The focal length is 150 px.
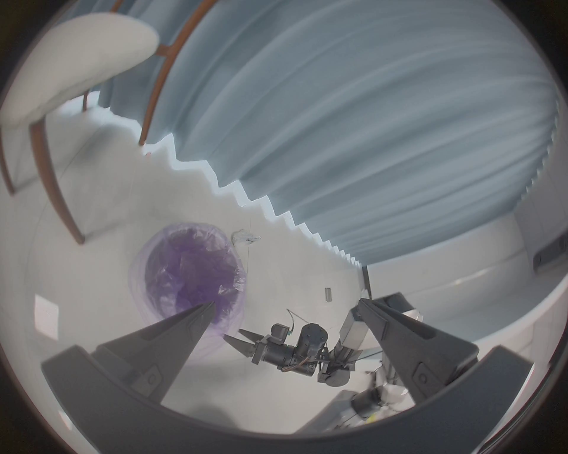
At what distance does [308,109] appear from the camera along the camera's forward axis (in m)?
0.374

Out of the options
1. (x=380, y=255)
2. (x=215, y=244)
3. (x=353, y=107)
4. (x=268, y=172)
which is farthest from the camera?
(x=380, y=255)

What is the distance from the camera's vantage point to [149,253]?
0.217 m

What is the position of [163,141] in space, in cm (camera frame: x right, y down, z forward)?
(-51.6, -37.0, 49.5)

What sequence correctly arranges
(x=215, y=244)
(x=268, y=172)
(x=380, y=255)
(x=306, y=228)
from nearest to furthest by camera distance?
1. (x=215, y=244)
2. (x=268, y=172)
3. (x=306, y=228)
4. (x=380, y=255)

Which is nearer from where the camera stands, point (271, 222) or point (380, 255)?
point (271, 222)

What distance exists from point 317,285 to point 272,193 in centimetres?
73.2

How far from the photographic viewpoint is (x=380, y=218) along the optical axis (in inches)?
39.42

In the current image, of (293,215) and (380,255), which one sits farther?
(380,255)

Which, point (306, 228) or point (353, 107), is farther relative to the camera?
point (306, 228)

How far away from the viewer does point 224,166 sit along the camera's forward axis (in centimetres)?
59.4

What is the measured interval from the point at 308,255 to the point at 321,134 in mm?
828

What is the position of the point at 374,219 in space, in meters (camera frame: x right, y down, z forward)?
(0.656, -0.060, 1.018)

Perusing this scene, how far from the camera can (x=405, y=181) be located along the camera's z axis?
25.09 inches

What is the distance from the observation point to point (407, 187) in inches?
27.22

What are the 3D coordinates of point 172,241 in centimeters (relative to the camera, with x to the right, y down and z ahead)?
(-22.5, 2.9, 26.6)

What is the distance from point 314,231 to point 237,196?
678mm

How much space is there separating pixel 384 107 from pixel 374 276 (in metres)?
2.372

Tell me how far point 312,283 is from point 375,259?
1490mm

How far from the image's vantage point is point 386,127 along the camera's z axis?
0.395 meters

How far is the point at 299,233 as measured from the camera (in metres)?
1.113

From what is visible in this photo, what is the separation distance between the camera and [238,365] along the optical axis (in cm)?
45.8

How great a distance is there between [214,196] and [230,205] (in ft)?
0.288
